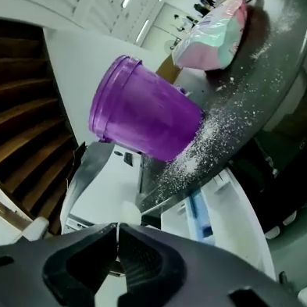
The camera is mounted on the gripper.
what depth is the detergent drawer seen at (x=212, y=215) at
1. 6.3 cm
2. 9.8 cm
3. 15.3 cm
3. 15.3 cm
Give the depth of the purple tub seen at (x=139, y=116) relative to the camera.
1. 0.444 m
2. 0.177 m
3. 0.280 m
2. 0.177 m
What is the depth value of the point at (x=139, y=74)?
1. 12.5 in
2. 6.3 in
2. 6.3 in
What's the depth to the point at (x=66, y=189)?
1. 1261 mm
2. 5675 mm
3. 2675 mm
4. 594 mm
1. 1261 mm
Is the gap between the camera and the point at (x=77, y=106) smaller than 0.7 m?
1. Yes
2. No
2. No
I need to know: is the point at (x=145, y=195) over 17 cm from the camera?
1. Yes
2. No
1. Yes
